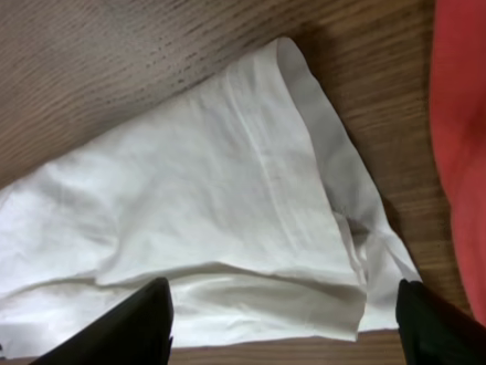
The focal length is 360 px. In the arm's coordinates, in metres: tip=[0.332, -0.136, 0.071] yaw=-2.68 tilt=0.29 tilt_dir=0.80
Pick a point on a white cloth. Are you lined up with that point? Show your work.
White cloth: pixel (219, 198)
Spot straight below the gripper: (342, 156)
Error right in the picture ≈ -0.052 m
Error up in the picture ≈ -0.019 m
Picture right, in the arm's axes = (cos(yaw), sin(yaw)) = (cos(-2.68), sin(-2.68)) = (-0.895, -0.445)
Picture up, in the arm's axes = (-sin(yaw), cos(yaw)) = (0.445, -0.895)
Move = error right × picture right + error up × picture up = -0.052 × (-0.895, -0.445) + (-0.019) × (0.445, -0.895) = (0.038, 0.040) m
Target = tip + move = (0.332, -0.136) + (0.038, 0.040) = (0.370, -0.096) m
Length of the move = √(0.038² + 0.040²) = 0.055 m
Lined up (within 0.02 m)? 0.055 ≥ 0.02, so no
